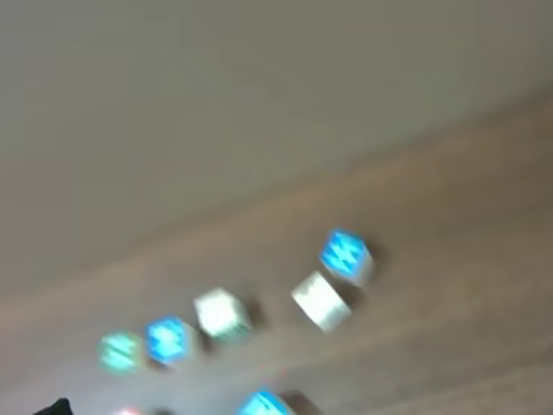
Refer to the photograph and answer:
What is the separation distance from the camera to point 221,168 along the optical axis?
516mm

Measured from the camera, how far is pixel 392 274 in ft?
1.533

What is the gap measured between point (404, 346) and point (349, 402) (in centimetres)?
6.4

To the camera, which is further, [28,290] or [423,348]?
[28,290]

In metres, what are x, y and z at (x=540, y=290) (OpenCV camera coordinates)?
(0.215, 0.067, 0.409)

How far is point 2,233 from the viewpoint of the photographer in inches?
21.29

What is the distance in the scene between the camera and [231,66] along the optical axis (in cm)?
42.0

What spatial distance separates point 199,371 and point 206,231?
14.7cm

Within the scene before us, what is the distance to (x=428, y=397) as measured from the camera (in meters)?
0.405

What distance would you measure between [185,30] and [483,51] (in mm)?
245

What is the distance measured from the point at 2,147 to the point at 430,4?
1.156ft

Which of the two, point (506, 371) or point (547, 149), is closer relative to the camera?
point (506, 371)

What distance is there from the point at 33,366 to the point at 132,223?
0.184 m

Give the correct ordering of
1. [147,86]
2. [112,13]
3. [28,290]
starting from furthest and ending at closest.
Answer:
[28,290] > [147,86] > [112,13]

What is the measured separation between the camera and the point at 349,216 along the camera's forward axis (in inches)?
20.18

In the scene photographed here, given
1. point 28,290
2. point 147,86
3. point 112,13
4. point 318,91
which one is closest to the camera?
point 112,13

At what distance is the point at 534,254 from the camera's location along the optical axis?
42.6 cm

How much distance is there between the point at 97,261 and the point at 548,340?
1.516 feet

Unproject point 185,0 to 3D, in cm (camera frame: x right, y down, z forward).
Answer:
(-5.9, -13.6, 36.9)

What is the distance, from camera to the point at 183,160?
0.497 metres

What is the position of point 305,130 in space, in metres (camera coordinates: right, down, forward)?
(0.028, -0.069, 0.491)

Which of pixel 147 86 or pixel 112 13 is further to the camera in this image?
pixel 147 86

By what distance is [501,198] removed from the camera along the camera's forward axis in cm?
46.1
